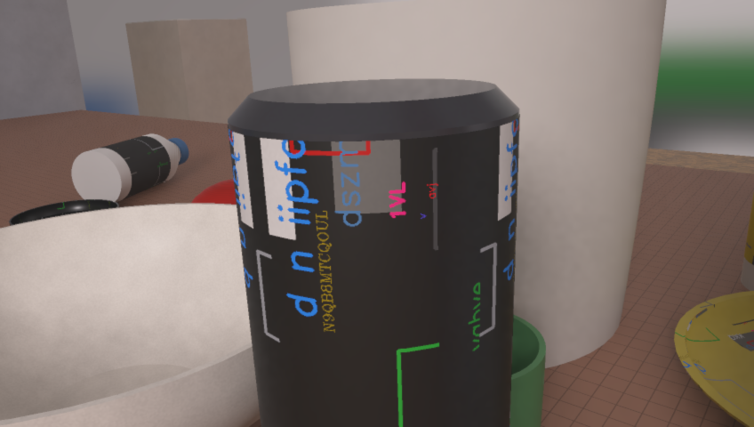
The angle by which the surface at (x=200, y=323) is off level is 34°.
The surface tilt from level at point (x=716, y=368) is 17°.
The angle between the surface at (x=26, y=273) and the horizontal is 64°.
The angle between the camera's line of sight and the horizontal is 17°.
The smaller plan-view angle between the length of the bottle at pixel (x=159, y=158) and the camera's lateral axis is 76°.
